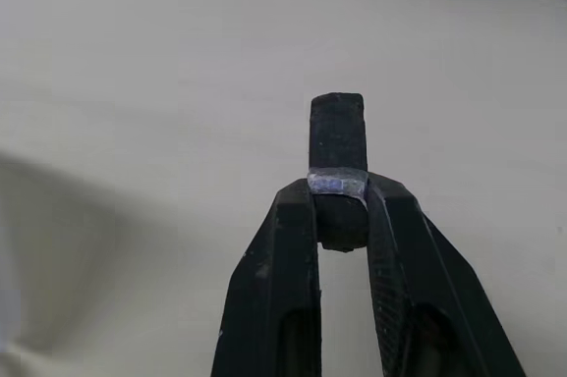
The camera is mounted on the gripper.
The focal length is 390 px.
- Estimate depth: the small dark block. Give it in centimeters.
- I'd say 9.8 centimeters.
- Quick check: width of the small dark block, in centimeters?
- The small dark block: about 1.4 centimeters.
